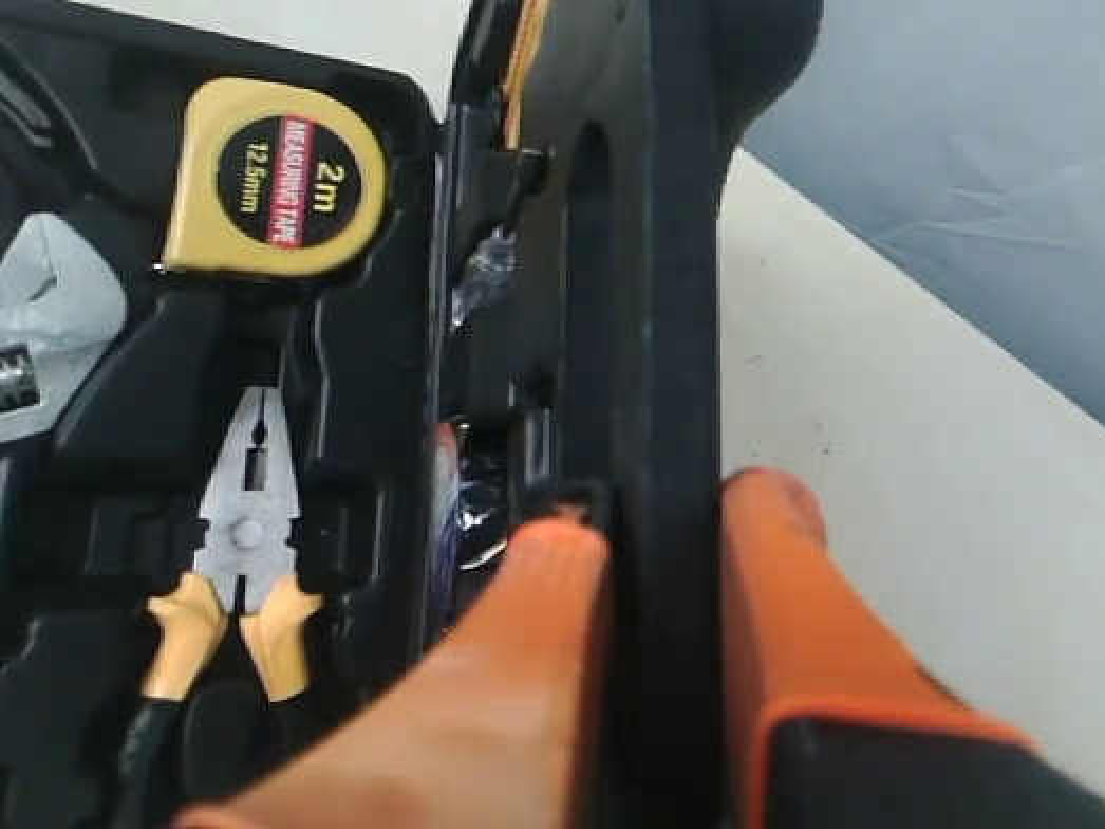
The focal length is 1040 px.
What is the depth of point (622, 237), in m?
0.115
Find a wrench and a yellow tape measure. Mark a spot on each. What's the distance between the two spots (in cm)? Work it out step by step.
Wrench: pixel (64, 301), depth ~ 27.4 cm
Yellow tape measure: pixel (279, 195), depth ~ 30.0 cm
Difference across the image ~ 5.5 cm
Depth difference = 30.0 - 27.4 = 2.6 cm
Total distance = sqrt(difference across the image**2 + depth difference**2) = sqrt(5.5**2 + 2.6**2) = 6.1 cm
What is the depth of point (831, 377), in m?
0.425
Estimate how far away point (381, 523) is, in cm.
29.8
